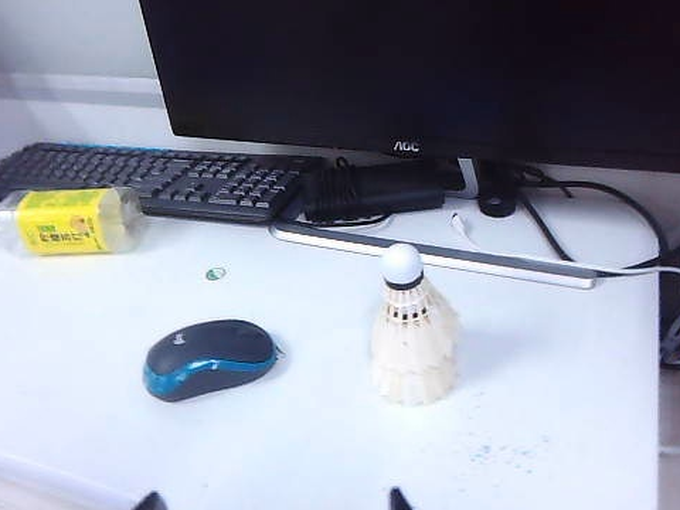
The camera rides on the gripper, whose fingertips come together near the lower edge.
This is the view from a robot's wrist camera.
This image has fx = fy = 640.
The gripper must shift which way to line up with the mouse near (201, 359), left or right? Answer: Left.
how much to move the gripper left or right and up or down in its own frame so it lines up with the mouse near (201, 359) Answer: 9.7 cm left and 22.7 cm down.
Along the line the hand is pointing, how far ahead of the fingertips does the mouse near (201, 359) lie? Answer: 28.6 cm.
